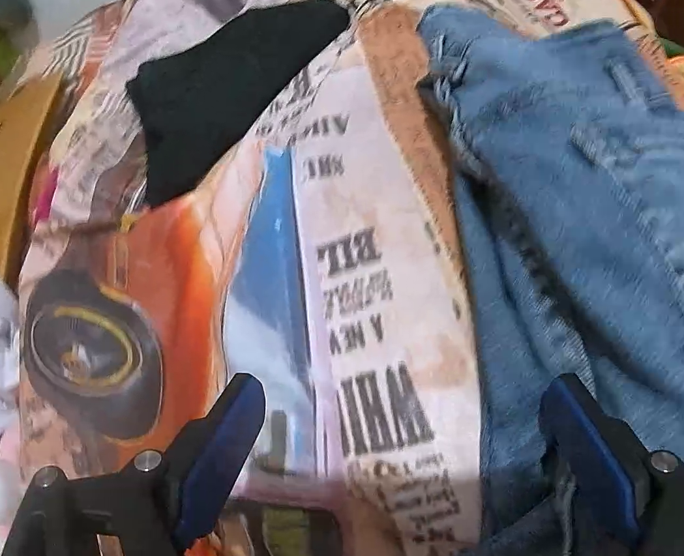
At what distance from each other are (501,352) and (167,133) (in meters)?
0.355

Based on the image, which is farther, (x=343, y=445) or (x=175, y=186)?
(x=175, y=186)

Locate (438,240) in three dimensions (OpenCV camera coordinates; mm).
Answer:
(43, -17, 176)

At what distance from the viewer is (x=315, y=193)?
0.206 m

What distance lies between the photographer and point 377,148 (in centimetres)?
22.4

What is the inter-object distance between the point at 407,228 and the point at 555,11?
45.3cm

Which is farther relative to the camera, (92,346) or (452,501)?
(92,346)

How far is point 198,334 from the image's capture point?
9.77 inches

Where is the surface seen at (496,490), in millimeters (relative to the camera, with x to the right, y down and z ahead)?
(47, 69, 109)

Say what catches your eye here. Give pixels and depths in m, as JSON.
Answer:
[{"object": "black garment", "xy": [222, 93], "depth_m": 0.360}]

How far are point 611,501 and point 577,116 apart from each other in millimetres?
138

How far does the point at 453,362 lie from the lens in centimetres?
13.9

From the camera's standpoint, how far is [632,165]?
11.5 cm

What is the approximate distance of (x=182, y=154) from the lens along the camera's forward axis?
33.7 centimetres

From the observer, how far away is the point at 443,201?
192 millimetres

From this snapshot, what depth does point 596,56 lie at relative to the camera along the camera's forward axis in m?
0.194

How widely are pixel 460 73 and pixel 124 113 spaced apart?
422 mm

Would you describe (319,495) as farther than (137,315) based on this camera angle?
No
